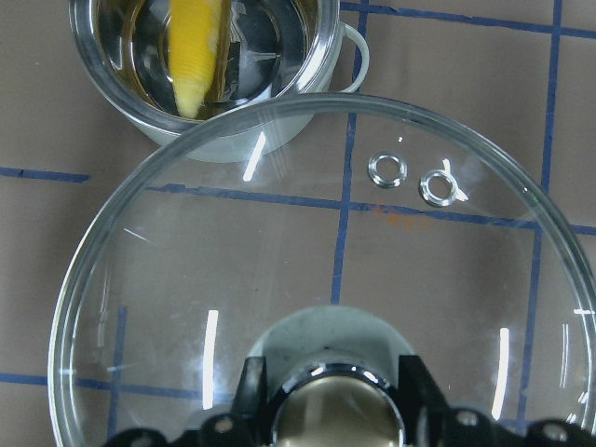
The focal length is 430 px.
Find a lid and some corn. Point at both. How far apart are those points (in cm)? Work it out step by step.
Lid: pixel (389, 213), depth: about 51.5 cm
Corn: pixel (196, 19), depth: about 41.2 cm
Offset in the image plane: about 27.5 cm
Depth offset = 51.5 - 41.2 = 10.3 cm
Total distance = sqrt(offset in the image plane^2 + depth offset^2) = sqrt(27.5^2 + 10.3^2) = 29.4 cm
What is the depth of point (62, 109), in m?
0.51
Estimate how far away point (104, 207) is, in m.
0.19
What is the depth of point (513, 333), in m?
0.52
